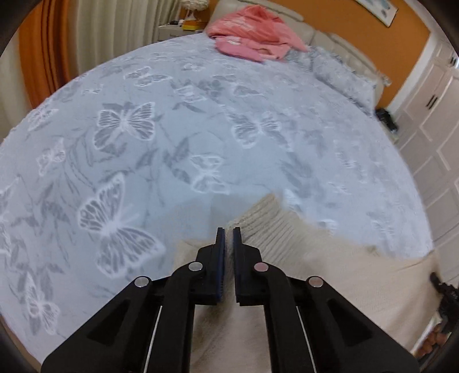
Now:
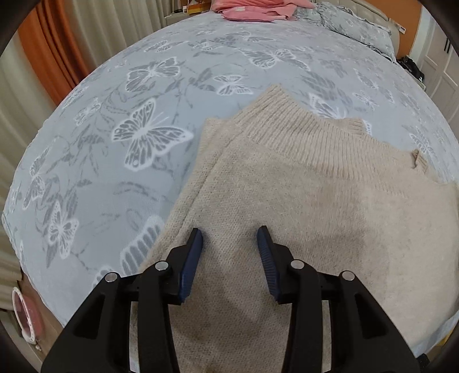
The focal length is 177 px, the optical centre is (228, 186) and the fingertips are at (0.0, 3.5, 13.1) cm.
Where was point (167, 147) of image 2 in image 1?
[140, 260]
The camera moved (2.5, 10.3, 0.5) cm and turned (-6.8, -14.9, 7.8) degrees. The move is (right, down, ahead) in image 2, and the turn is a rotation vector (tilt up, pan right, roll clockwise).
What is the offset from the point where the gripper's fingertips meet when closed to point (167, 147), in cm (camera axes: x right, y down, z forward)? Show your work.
Match in image 1: (140, 260)
Lens distortion: too large to triangulate
Depth ≈ 17.2 cm
Right of the camera ≈ -6.3 cm
Down from the camera ≈ -4.0 cm
From the fingertips = (right, down, depth) − fingertips = (-6.3, -4.0, 17.2) − (0.0, 3.5, 13.1) = (-6.3, -7.5, 4.1) cm
Between the fingers? no
